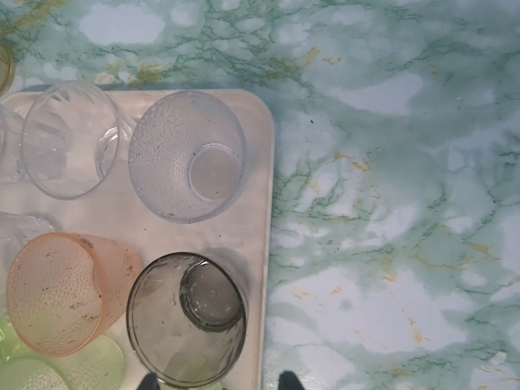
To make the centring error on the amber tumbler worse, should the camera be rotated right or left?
right
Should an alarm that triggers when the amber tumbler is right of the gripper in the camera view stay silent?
yes
